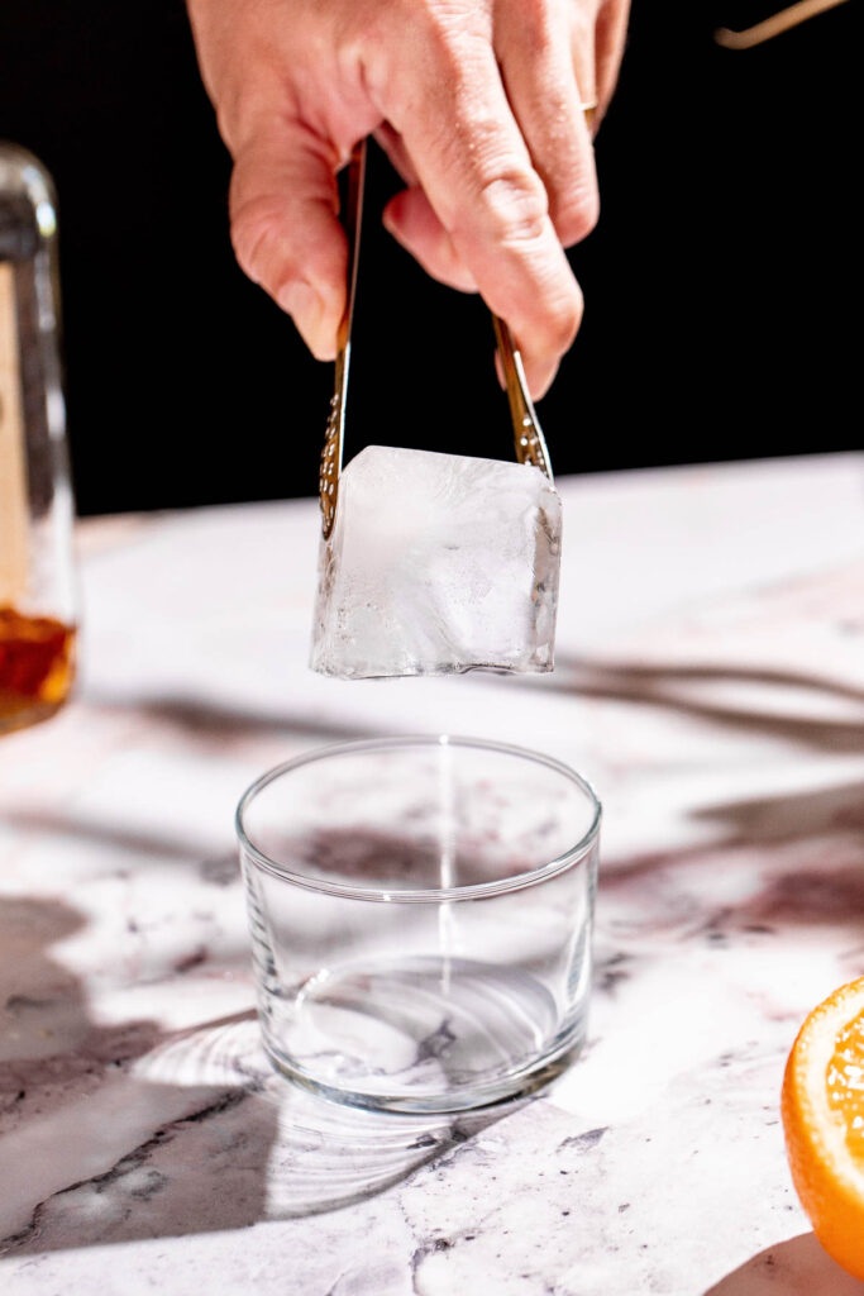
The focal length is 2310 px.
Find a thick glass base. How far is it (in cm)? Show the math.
Position in the image: (420, 1034)
Edge pixels: (265, 1034), (583, 1034)
Apparent span = 583 - 265 = 318 px
True span: about 7.7 cm
Depth = focal length * true span / apparent span = 2310 * 7.7 / 318 = 55.9 cm
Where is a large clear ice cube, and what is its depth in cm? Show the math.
Position in the image: (437, 568)
Edge pixels: (315, 614), (558, 522)
Apparent span = sqrt((558 - 315)^2 + (614 - 522)^2) = 260 px
True span: about 5.8 cm
Depth = focal length * true span / apparent span = 2310 * 5.8 / 260 = 51.5 cm
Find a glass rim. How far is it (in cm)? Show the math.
Position in the image: (419, 892)
Edge pixels: (234, 824), (597, 824)
Apparent span = 597 - 234 = 363 px
True span: about 8.2 cm
Depth = focal length * true span / apparent span = 2310 * 8.2 / 363 = 52.2 cm
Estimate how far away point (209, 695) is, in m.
0.773
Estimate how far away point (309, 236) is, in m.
0.579
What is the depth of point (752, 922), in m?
0.611
